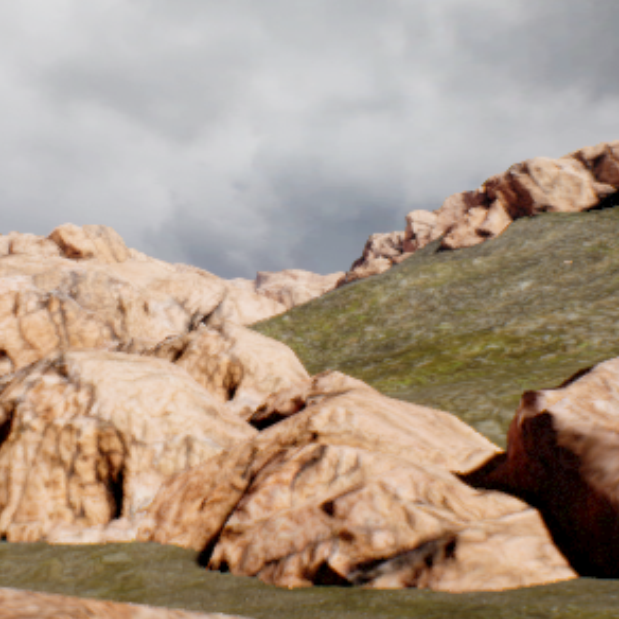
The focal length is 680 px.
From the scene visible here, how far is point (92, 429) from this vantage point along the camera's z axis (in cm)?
2094

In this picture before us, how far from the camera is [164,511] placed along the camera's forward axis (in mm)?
18304

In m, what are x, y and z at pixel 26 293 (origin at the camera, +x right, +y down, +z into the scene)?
(-31.81, -1.76, 72.62)

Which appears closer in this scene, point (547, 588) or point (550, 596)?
point (550, 596)

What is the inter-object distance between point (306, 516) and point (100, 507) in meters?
9.07

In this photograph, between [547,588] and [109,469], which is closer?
[547,588]

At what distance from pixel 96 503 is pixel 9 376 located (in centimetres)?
1038

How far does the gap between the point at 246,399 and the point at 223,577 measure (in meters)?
20.1

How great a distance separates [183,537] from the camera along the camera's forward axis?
17.2m

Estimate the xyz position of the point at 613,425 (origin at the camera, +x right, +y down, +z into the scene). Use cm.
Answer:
(515, 188, 1308)

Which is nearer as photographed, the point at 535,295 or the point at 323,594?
the point at 323,594

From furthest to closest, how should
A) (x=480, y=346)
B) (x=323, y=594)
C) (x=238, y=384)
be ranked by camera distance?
1. (x=480, y=346)
2. (x=238, y=384)
3. (x=323, y=594)

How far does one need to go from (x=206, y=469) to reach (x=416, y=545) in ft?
26.8

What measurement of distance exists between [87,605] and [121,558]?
8671 mm

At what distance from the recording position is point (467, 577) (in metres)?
10.7

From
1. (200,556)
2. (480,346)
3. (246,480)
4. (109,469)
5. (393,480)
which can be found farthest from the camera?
(480,346)

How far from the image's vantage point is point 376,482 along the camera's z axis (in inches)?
541

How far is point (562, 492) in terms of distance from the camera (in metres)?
12.9

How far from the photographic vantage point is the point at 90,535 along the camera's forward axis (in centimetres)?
1847

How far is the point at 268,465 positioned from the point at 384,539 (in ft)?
15.9

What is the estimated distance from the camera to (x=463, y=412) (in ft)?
104

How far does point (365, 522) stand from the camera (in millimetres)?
12553

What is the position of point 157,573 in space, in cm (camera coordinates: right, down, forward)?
(-326, 536, 1470)
